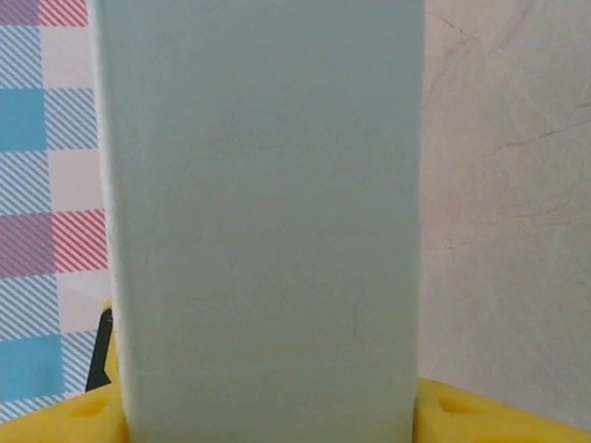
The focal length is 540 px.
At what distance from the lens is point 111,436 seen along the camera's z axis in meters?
0.07

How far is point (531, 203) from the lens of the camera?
0.770 feet

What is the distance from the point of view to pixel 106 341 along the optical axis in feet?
0.74

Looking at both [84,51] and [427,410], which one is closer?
[427,410]

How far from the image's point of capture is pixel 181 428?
3.27 inches

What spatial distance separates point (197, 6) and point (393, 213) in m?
0.04

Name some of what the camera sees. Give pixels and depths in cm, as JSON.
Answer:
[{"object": "box", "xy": [264, 219], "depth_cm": 7.8}]

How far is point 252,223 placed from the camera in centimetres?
7.8

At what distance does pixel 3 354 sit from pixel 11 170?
0.839ft

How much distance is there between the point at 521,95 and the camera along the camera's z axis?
0.23 metres

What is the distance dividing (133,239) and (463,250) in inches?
9.13

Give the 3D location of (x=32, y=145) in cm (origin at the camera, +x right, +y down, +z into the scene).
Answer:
(-36.7, -10.6, 72.3)

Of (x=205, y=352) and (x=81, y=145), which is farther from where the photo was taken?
(x=81, y=145)

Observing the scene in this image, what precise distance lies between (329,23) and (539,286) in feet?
0.65

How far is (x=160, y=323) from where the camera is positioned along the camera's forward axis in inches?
3.13

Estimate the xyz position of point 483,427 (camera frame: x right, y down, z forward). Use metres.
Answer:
(0.025, 0.028, 0.075)

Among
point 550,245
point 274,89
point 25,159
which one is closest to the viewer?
point 274,89

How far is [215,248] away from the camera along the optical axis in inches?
3.07
